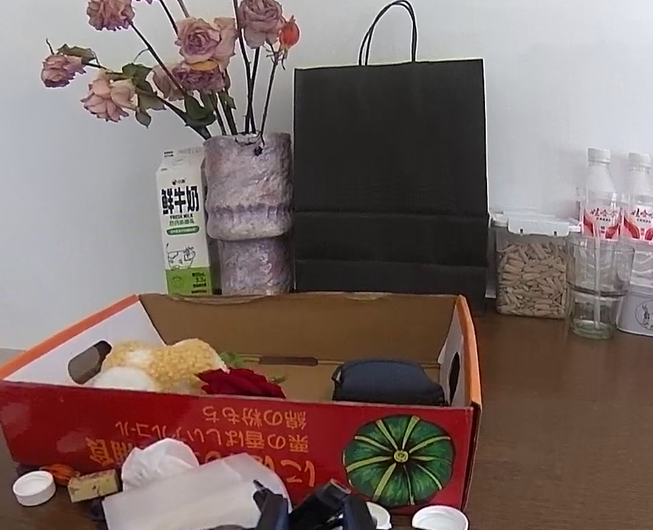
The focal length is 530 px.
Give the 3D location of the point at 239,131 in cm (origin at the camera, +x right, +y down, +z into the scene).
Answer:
(-11.9, -19.1, 72.0)

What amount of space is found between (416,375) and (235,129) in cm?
48.0

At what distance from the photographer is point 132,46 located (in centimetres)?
84.7

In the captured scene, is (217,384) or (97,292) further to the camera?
(97,292)

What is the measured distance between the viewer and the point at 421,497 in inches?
10.26

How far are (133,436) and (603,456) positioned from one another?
1.035 feet

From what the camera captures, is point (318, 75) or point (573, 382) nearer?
point (573, 382)

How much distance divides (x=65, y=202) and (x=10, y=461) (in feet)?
2.423

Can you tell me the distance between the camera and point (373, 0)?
2.360ft

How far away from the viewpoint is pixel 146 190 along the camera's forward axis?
2.941ft

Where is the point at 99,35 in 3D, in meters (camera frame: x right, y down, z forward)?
(-0.413, -0.455, 0.861)

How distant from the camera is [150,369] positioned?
37.7cm

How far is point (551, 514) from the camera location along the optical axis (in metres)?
0.258

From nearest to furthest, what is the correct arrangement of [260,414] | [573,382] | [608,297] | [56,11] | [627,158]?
[260,414]
[573,382]
[608,297]
[627,158]
[56,11]

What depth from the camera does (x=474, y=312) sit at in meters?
0.650

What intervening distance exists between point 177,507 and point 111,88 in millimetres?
585

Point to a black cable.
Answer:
(314, 526)

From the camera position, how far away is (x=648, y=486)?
0.273 metres
